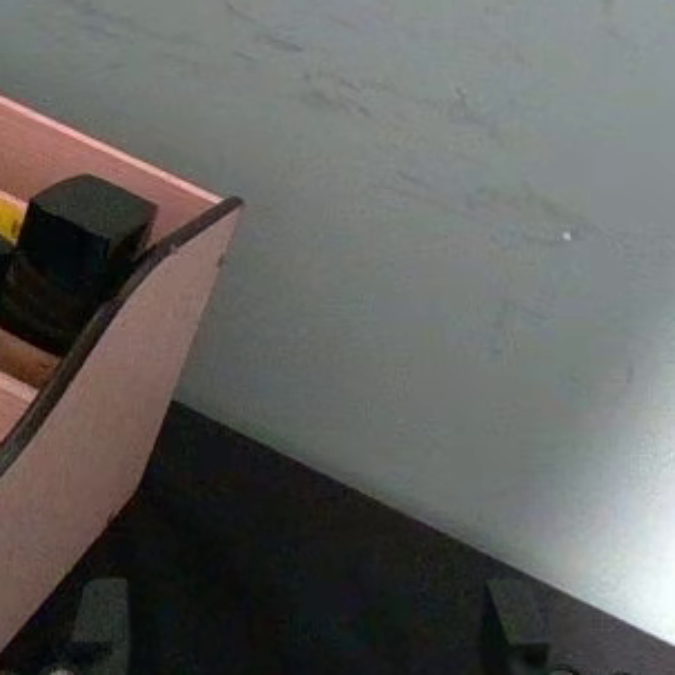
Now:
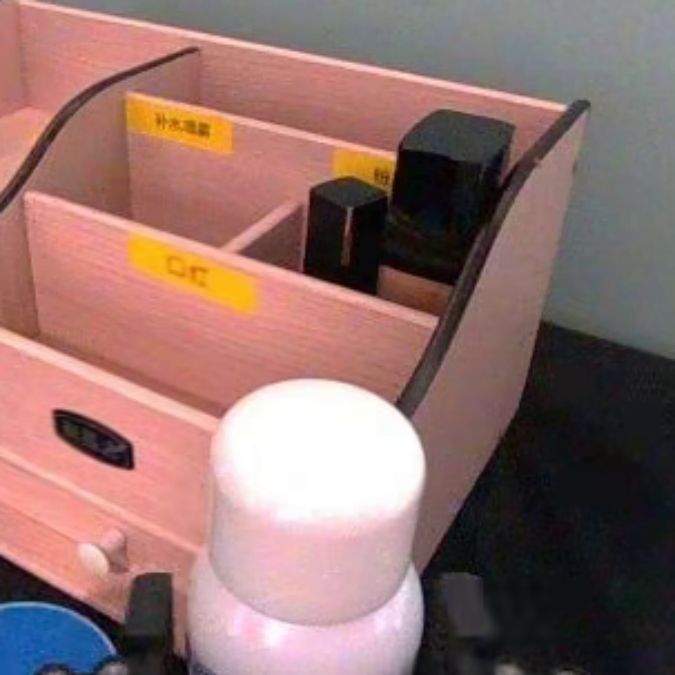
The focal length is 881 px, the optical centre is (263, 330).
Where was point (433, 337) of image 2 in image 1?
[26, 414]
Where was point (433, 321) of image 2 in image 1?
[31, 396]
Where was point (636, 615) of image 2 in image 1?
out of view
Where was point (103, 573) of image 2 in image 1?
out of view
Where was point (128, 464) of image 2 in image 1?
out of view
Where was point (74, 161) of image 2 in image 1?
out of view
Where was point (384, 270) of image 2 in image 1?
out of view
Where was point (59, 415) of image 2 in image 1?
out of view
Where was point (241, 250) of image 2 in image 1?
out of view
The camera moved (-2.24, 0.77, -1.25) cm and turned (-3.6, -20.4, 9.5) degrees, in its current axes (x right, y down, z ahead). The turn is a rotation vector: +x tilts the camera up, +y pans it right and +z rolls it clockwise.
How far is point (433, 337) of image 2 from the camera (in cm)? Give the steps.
In image 1: (26, 414)
Lens distortion: small
Corrected for the turn = (26, 414) rotated by (3.6, 20.4, -9.5) degrees = (356, 368)
Shift in x = 356 − 433 = -77 px
Pixels from centre = 356 − 263 = 93 px
Depth = (focal length × move right − pixels from centre × move ahead) / shift = (881 × (-2.24) − 93 × (-1.25)) / (-77) = (-1973.44 − (-116.25)) / (-77) = -1857.19 / (-77) = 24.1 cm
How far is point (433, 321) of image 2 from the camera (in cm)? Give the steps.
In image 1: (31, 396)
Lens distortion: small
Corrected for the turn = (31, 396) rotated by (3.6, 20.4, -9.5) degrees = (358, 350)
Shift in x = 358 − 433 = -75 px
Pixels from centre = 358 − 263 = 95 px
Depth = (focal length × move right − pixels from centre × move ahead) / shift = (881 × (-2.24) − 95 × (-1.25)) / (-75) = (-1973.44 − (-118.75)) / (-75) = -1854.69 / (-75) = 24.7 cm
